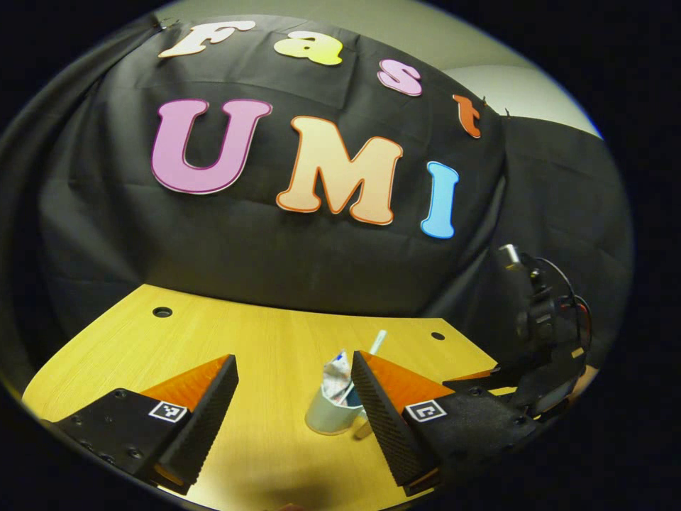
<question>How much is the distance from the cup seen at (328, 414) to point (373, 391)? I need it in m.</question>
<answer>Roughly 0.211 meters in a straight line.</answer>
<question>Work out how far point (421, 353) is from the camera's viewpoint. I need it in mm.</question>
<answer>It's roughly 609 millimeters from the lens.</answer>
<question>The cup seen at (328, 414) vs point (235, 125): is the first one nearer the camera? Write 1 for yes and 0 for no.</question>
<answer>1</answer>
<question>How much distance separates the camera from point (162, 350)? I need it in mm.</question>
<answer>I'd say 300 millimeters.</answer>
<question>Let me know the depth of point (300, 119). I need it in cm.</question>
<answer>I'd estimate 49.7 centimeters.</answer>
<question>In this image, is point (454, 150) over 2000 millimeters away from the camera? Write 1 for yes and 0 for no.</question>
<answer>0</answer>
